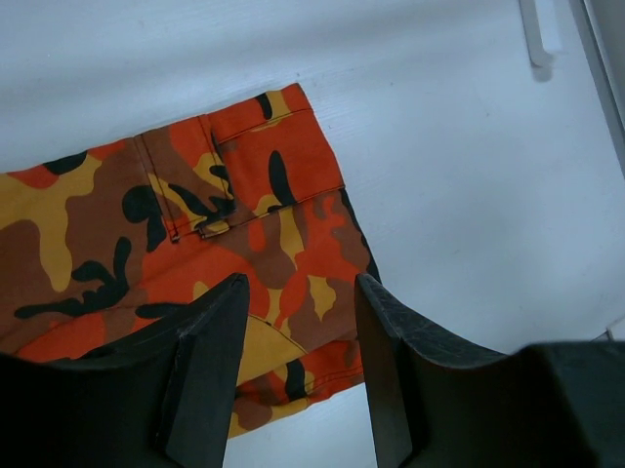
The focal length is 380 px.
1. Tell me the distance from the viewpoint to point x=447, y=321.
16.3 inches
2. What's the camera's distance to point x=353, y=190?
15.2 inches
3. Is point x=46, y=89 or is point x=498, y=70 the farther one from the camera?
point x=498, y=70
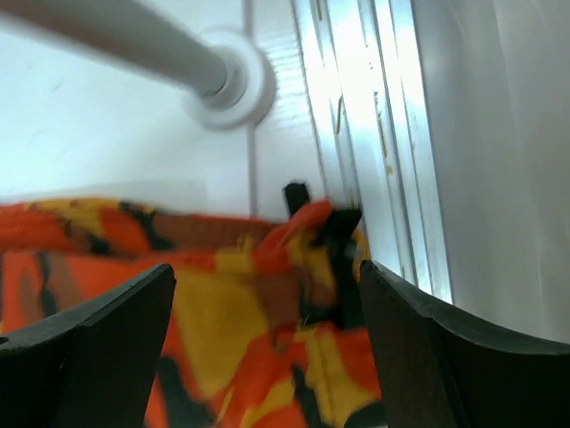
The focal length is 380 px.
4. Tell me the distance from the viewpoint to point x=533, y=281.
9.7 inches
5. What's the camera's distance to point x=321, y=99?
9.7 inches
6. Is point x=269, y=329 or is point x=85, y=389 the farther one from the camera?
point x=269, y=329
